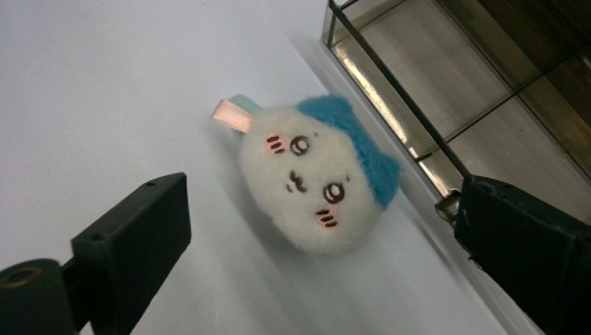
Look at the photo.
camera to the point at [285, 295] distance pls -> 13.4 cm
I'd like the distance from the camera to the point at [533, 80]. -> 15.5 cm
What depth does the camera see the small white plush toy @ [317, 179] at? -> 10.8 cm
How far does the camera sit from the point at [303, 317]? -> 13.2 cm
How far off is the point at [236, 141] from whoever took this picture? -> 14.7 cm
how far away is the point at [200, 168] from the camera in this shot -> 14.4 cm
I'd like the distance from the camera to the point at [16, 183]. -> 13.9 cm
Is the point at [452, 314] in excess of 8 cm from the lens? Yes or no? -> yes
